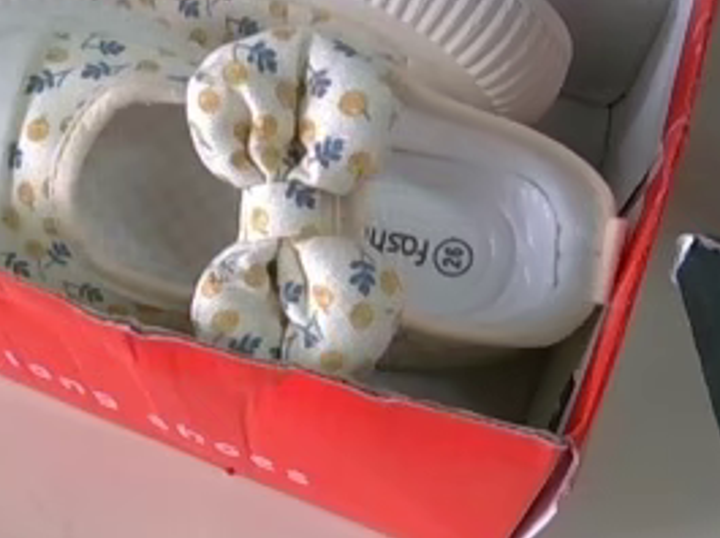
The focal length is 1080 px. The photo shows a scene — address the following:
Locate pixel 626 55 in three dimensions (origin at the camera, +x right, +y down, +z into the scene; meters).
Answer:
(0.067, -0.054, 0.276)

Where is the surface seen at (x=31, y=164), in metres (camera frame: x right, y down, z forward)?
(-0.067, -0.021, 0.211)

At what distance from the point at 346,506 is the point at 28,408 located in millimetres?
81

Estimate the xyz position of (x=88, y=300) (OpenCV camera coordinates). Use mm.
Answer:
(-57, 6, 220)

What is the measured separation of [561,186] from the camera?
23.1 cm

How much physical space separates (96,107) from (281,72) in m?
0.044

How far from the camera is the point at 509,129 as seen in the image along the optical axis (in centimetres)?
23.4

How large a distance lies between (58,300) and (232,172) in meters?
0.040

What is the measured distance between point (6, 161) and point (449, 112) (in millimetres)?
95

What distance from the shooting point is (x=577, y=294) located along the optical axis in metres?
0.220

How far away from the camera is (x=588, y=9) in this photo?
0.881ft

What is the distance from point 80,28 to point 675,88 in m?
0.126

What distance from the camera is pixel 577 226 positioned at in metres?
0.227

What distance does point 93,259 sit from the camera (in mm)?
215

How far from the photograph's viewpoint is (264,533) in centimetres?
24.1

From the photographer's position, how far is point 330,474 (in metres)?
0.222

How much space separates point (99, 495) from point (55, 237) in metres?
0.066

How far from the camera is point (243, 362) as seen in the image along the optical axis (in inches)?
7.37
